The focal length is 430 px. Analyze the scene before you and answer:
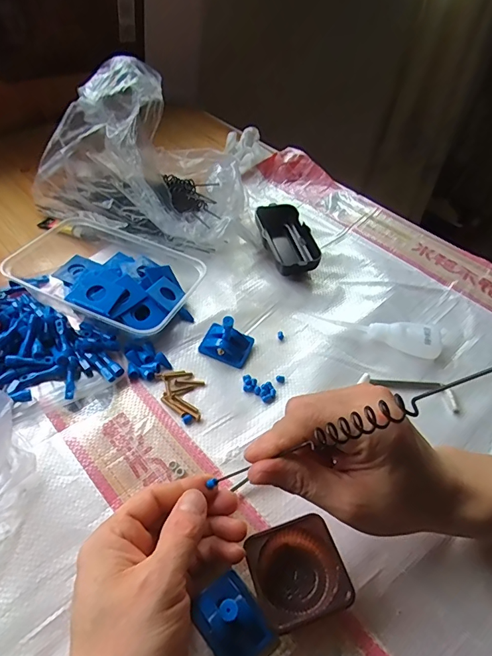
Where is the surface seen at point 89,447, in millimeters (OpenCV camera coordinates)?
(-120, 92, 330)

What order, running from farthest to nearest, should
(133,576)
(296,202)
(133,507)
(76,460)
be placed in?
(296,202) > (76,460) > (133,507) > (133,576)

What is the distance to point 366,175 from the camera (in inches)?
63.43

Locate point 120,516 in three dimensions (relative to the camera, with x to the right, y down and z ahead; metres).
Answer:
(-0.071, 0.107, 0.246)

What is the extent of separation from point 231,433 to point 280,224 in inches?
11.37

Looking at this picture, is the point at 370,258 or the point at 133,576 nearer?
the point at 133,576

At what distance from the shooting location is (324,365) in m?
0.40

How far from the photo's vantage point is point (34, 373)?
0.36 metres

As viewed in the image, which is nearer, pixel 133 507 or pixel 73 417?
pixel 133 507

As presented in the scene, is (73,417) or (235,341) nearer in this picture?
(73,417)

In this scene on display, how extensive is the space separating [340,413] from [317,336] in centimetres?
19.2

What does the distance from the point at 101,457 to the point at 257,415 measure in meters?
0.13

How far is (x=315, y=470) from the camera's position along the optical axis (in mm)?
242

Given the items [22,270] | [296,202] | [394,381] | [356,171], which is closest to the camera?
[394,381]

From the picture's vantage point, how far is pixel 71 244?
0.49 meters

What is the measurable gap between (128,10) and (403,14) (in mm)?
875

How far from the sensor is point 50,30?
2.091ft

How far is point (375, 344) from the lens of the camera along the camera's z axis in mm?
414

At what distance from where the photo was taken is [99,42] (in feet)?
2.21

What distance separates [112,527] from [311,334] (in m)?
0.25

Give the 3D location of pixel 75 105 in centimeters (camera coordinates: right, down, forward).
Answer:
(-18.6, -24.4, 47.3)

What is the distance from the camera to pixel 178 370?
380mm

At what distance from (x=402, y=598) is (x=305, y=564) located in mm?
64
